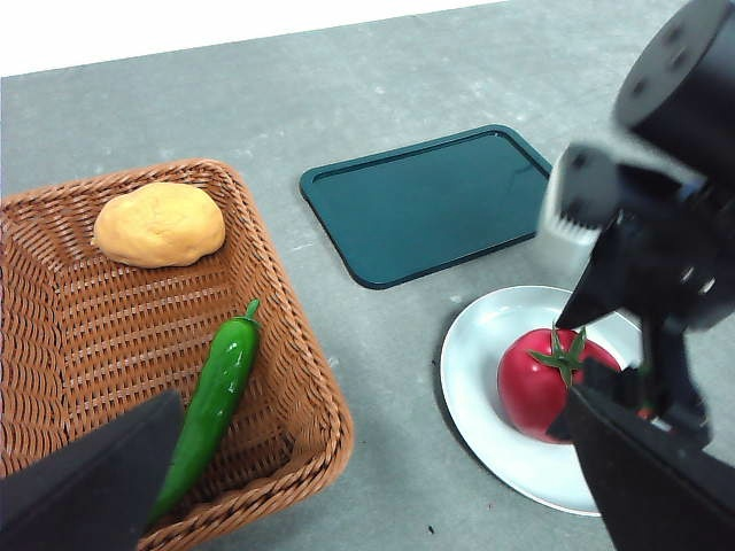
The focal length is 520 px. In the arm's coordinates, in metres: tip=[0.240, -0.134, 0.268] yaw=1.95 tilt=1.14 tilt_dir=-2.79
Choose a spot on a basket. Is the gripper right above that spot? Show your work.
Basket: pixel (310, 392)
Where the gripper would land: below the picture
Gap right in the picture ≈ -0.031 m
Gap up in the picture ≈ 0.114 m
Picture right, in the arm's axes = (cos(yaw), sin(yaw)) = (cos(1.95), sin(1.95)) = (-0.370, 0.929)
Picture up, in the arm's axes = (-sin(yaw), cos(yaw)) = (-0.929, -0.370)
Move = gap right × picture right + gap up × picture up = -0.031 × (-0.370, 0.929) + 0.114 × (-0.929, -0.370) = (-0.094, -0.071) m
Goal = tip + move = (0.240, -0.134) + (-0.094, -0.071) = (0.146, -0.205) m
Length of the move = √((-0.094)² + (-0.071)²) = 0.118 m
Lined up (within 0.02 m)? 0.118 ≥ 0.02, so no
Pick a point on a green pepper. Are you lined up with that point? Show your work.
Green pepper: pixel (213, 396)
Where the gripper would land: below the picture
Gap right in the picture ≈ -0.094 m
Gap up in the picture ≈ 0.116 m
Picture right, in the arm's axes = (cos(yaw), sin(yaw)) = (cos(1.95), sin(1.95)) = (-0.370, 0.929)
Picture up, in the arm's axes = (-sin(yaw), cos(yaw)) = (-0.929, -0.370)
Move = gap right × picture right + gap up × picture up = -0.094 × (-0.370, 0.929) + 0.116 × (-0.929, -0.370) = (-0.073, -0.130) m
Goal = tip + move = (0.240, -0.134) + (-0.073, -0.130) = (0.167, -0.264) m
Length of the move = √((-0.073)² + (-0.130)²) = 0.149 m
Lined up (within 0.02 m)? 0.149 ≥ 0.02, so no
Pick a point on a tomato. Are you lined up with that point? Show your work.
Tomato: pixel (540, 385)
Where the gripper would land: below the picture
Gap right in the picture ≈ 0.120 m
Gap up in the picture ≈ 0.126 m
Picture right, in the arm's axes = (cos(yaw), sin(yaw)) = (cos(1.95), sin(1.95)) = (-0.370, 0.929)
Picture up, in the arm's axes = (-sin(yaw), cos(yaw)) = (-0.929, -0.370)
Move = gap right × picture right + gap up × picture up = 0.120 × (-0.370, 0.929) + 0.126 × (-0.929, -0.370) = (-0.161, 0.065) m
Goal = tip + move = (0.240, -0.134) + (-0.161, 0.065) = (0.079, -0.069) m
Length of the move = √((-0.161)² + 0.065²) = 0.174 m
Lined up (within 0.02 m)? 0.174 ≥ 0.02, so no
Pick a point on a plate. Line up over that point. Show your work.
Plate: pixel (471, 369)
Where the gripper would land: below the picture
Gap right in the picture ≈ 0.089 m
Gap up in the picture ≈ 0.169 m
Picture right, in the arm's axes = (cos(yaw), sin(yaw)) = (cos(1.95), sin(1.95)) = (-0.370, 0.929)
Picture up, in the arm's axes = (-sin(yaw), cos(yaw)) = (-0.929, -0.370)
Move = gap right × picture right + gap up × picture up = 0.089 × (-0.370, 0.929) + 0.169 × (-0.929, -0.370) = (-0.190, 0.020) m
Goal = tip + move = (0.240, -0.134) + (-0.190, 0.020) = (0.050, -0.114) m
Length of the move = √((-0.190)² + 0.020²) = 0.191 m
Lined up already (within 0.02 m)? 0.191 ≥ 0.02, so no
